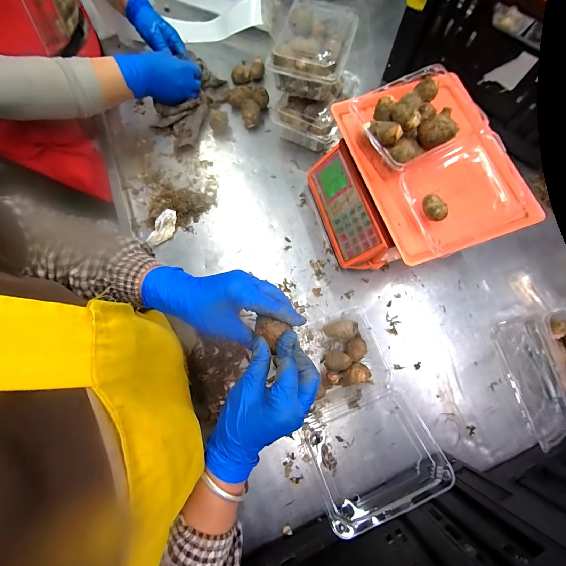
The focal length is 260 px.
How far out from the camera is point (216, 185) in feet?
1.752

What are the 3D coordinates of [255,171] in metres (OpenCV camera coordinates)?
(-0.057, -0.229, 0.542)

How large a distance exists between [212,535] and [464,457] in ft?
1.302

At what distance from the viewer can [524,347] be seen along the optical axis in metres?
0.429

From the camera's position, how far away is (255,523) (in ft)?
1.312

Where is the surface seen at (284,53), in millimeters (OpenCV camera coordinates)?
(2, -392, 450)

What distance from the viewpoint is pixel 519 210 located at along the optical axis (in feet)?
1.258

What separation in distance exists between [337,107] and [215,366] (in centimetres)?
47.4

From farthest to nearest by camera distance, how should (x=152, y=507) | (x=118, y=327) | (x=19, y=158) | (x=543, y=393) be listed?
(x=19, y=158), (x=543, y=393), (x=118, y=327), (x=152, y=507)

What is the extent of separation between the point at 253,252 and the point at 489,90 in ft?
1.767

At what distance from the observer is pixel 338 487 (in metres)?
0.410

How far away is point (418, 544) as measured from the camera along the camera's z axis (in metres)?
0.314

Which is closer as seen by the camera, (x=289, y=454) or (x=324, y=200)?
(x=289, y=454)

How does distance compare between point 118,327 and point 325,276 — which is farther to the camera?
point 325,276

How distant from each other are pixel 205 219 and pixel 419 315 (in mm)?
441

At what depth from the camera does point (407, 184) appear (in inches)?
14.78

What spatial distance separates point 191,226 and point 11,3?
0.447 meters

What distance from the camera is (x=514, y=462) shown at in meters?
0.410

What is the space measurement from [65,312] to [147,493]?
5.08 inches

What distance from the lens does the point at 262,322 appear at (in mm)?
292

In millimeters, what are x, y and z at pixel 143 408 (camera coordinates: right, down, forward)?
(-108, 97, 205)

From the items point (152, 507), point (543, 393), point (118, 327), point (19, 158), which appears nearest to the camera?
point (152, 507)

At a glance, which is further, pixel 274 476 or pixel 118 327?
pixel 274 476
